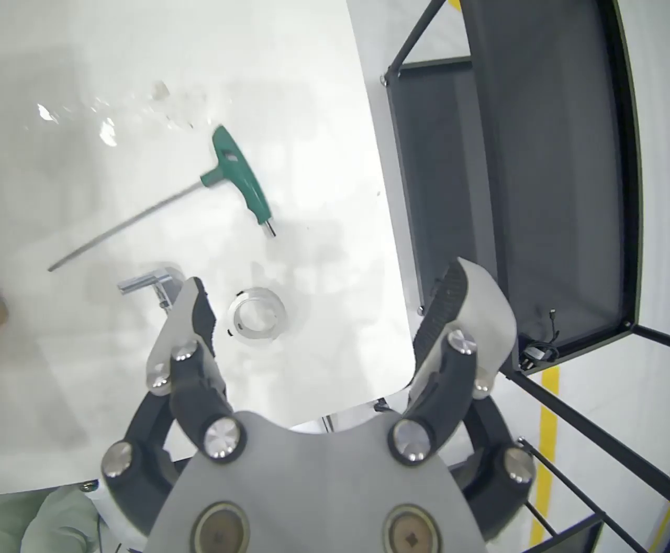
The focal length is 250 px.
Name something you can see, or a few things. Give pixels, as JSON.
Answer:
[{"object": "metal ring", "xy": [256, 314]}]

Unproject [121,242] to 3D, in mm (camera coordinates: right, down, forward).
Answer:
(-165, -20, 199)

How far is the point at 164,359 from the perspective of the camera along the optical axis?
8.0 cm

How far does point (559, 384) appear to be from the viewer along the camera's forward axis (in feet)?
3.383

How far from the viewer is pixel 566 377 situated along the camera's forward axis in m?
1.031

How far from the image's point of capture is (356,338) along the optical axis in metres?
0.244

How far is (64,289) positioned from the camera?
0.200 metres

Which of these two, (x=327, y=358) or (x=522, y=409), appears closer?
(x=327, y=358)

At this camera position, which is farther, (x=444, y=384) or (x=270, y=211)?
(x=270, y=211)

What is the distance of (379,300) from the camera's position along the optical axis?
0.239m

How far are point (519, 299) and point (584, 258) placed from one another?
0.195m

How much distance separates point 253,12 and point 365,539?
0.935 ft

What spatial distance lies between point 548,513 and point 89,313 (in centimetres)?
220.9

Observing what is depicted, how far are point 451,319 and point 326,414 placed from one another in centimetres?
22.3

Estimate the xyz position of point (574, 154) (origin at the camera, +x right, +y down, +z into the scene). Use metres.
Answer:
(0.510, -0.228, 0.451)

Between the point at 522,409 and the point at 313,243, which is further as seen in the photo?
the point at 522,409

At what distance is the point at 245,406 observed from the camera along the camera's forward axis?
0.244 m

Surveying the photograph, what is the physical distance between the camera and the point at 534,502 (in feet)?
3.764
